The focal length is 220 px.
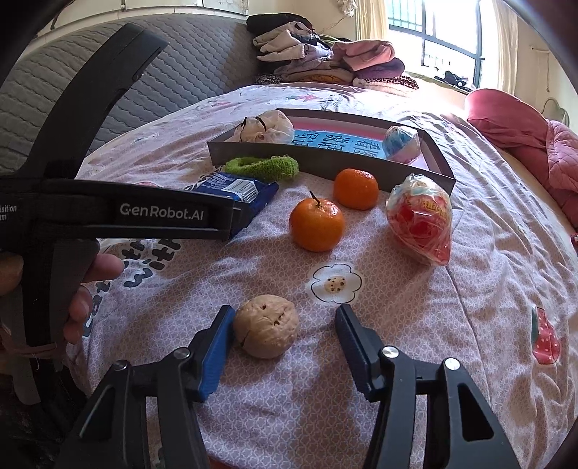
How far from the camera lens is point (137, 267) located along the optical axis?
15.4 centimetres

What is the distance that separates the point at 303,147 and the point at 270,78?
1288mm

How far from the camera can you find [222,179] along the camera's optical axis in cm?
18.4

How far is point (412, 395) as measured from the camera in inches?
1.98

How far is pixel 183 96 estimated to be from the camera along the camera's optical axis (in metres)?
0.709

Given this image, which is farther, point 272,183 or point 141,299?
point 272,183

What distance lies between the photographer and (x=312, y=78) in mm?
1001

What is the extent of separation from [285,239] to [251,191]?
0.049 meters

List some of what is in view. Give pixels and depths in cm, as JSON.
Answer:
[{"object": "tan walnut", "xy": [266, 331], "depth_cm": 9.7}]

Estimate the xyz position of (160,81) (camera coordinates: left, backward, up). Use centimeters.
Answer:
(50.4, -57.8, 68.7)

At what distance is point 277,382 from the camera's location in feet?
0.314

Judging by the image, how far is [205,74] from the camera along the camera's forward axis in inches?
30.09

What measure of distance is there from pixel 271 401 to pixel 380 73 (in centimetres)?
137.2

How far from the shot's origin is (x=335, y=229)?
14.0cm

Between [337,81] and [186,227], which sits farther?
[337,81]

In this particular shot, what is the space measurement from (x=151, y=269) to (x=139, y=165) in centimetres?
26.9

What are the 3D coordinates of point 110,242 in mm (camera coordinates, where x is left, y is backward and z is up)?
(179, -172, 10)

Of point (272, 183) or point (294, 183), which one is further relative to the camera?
point (294, 183)
